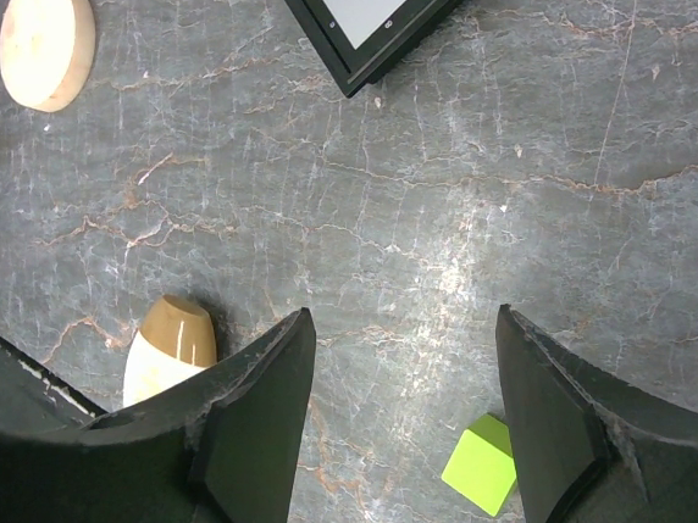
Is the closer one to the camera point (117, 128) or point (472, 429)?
point (472, 429)

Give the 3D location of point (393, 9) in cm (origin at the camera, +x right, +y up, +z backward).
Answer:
(1.9, 10.6, -22.0)

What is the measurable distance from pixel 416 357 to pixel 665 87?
0.486 feet

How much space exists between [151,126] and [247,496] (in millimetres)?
291

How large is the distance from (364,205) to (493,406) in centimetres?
10.8

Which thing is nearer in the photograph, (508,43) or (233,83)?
(508,43)

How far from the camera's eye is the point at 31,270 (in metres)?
0.404

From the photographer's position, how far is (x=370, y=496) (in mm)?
249

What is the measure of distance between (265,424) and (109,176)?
30.2 cm

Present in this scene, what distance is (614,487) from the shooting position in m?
0.061

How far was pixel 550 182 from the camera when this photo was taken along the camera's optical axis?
0.204m

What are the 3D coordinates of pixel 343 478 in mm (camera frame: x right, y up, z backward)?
(-2, -105, -257)

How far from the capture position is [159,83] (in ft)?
1.084

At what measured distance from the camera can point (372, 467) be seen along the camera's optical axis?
9.76 inches

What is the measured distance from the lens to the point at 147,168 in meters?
0.336

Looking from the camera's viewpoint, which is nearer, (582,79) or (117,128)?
(582,79)

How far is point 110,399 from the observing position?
1.162ft
